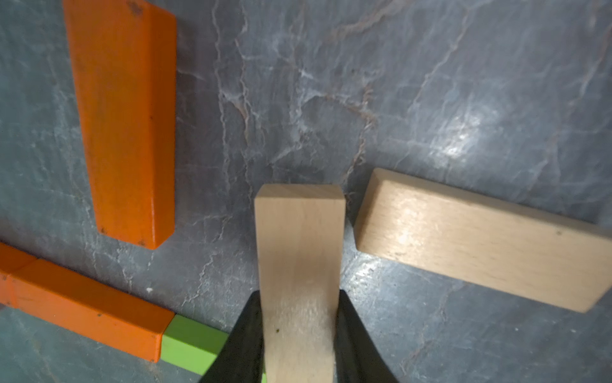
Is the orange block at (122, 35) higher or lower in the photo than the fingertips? Higher
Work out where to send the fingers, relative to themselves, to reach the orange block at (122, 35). Left 6.4 cm, up 9.8 cm, forward 2.7 cm
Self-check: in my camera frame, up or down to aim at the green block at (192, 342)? Down
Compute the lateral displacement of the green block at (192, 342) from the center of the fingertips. Left 6.7 cm
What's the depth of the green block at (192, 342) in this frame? 12.9 cm
